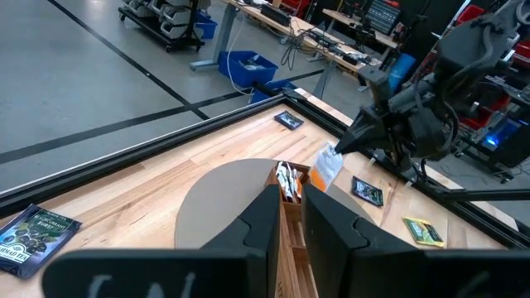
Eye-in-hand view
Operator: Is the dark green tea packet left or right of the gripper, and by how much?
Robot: Roughly 10.8 inches left for the dark green tea packet.
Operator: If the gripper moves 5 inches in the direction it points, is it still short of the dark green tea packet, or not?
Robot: Yes
